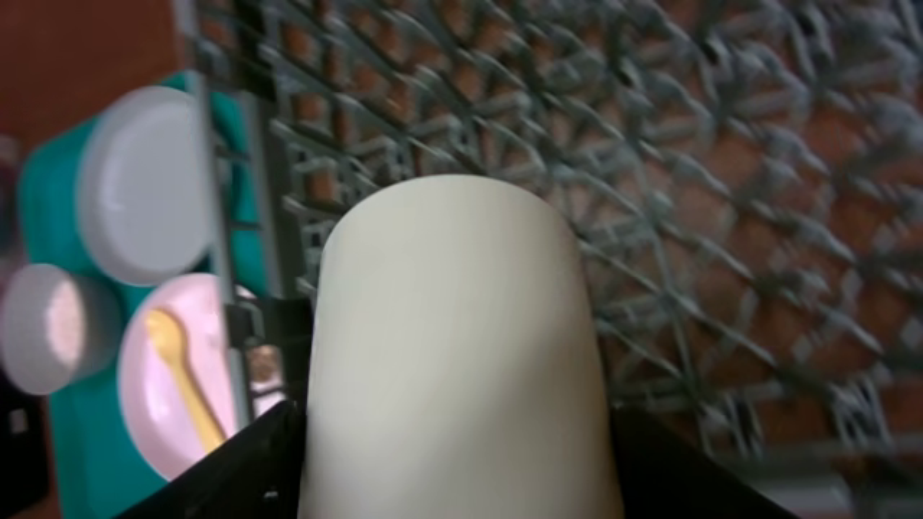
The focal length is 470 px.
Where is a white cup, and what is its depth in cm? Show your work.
Location: (59, 312)
Opposite edges: (60, 268), (60, 387)
Size in the image = 387 - 268 = 119 px
Actual size ~ 11.5 cm
Distance from the camera = focal length * actual size / size in the image = 470 * 11.5 / 119 = 45.4 cm
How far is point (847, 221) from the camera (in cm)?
26.3
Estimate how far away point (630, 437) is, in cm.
8.3
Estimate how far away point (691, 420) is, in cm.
28.8
